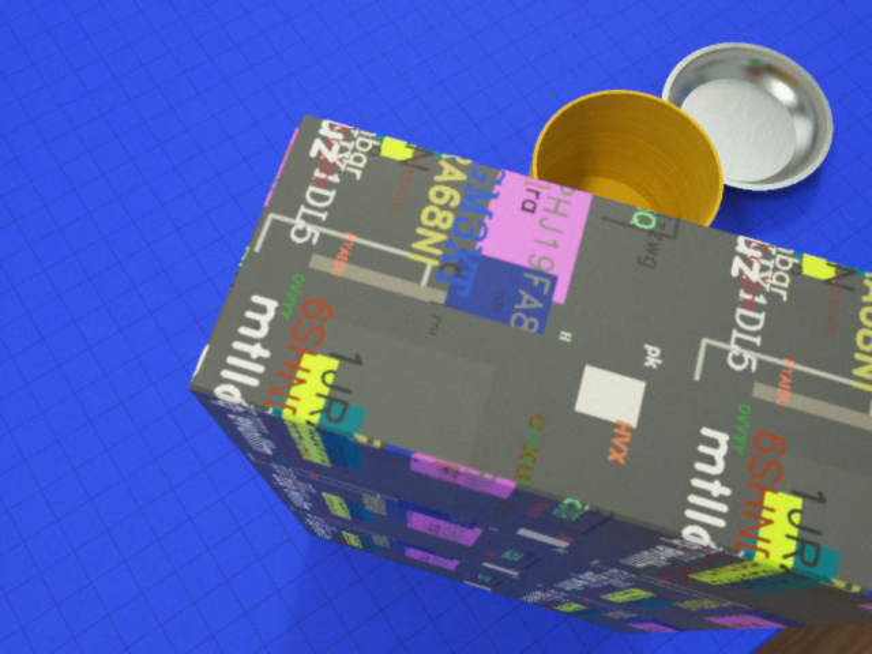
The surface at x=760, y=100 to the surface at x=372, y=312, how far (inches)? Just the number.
15
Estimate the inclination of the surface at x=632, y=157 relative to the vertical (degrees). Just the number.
5
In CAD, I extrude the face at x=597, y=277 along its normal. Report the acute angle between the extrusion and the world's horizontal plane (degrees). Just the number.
90
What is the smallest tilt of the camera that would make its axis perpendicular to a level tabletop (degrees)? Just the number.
20
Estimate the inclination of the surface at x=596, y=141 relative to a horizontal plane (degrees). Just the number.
86
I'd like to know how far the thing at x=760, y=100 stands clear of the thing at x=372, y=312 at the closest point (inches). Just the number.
6
